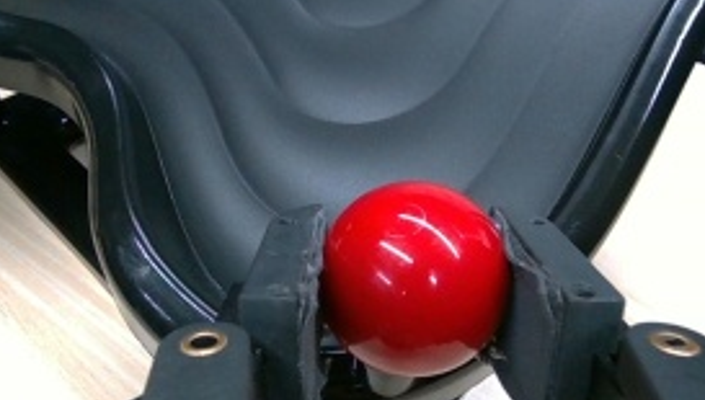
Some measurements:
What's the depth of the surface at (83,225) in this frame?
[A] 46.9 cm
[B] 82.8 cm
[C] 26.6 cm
C

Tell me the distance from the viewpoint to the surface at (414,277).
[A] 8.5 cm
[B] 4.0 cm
A

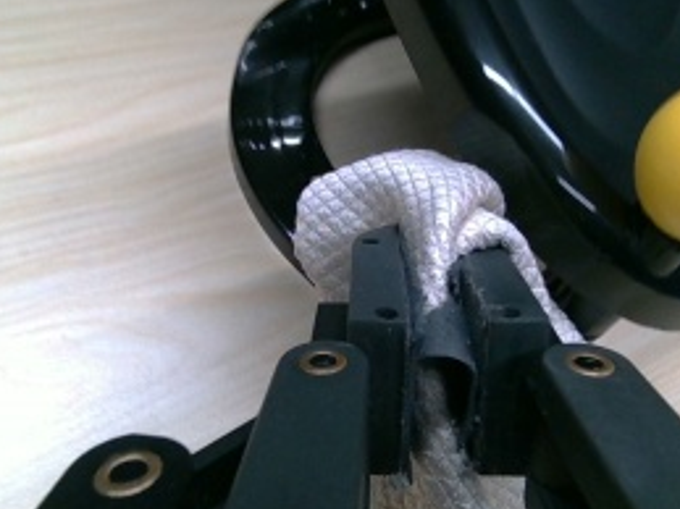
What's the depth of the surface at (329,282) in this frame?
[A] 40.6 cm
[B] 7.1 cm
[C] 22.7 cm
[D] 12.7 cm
D

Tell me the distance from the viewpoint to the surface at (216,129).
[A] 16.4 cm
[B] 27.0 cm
B

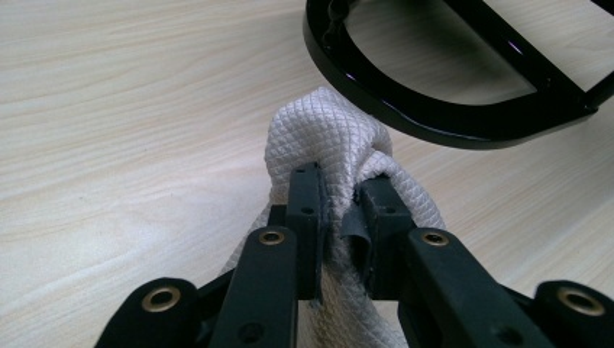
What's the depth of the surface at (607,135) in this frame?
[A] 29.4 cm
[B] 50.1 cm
A

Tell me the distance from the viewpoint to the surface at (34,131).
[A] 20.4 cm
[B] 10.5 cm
A

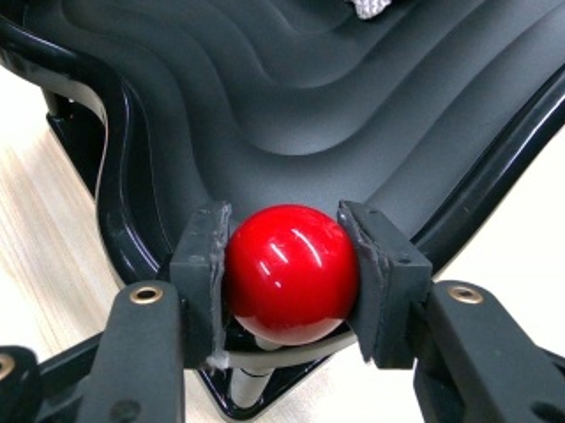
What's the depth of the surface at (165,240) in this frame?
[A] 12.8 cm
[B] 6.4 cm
A

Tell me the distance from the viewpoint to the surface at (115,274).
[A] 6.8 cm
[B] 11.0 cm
B

